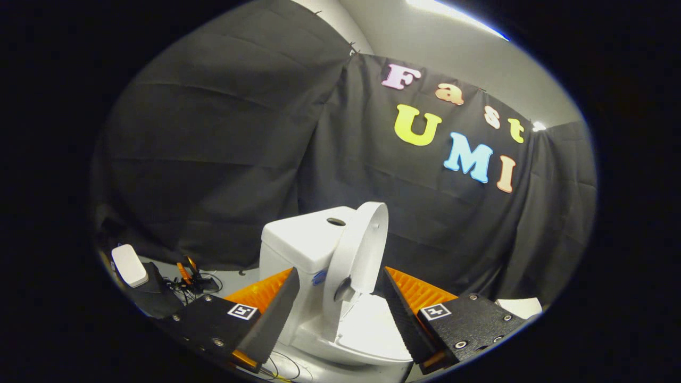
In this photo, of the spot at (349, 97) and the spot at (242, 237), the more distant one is the spot at (349, 97).
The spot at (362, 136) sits 1154 mm from the camera.
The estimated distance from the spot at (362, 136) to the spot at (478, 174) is 915 mm.
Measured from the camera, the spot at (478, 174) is 951 mm away.
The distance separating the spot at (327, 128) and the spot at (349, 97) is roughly 336 mm.
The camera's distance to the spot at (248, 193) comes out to 890 mm.
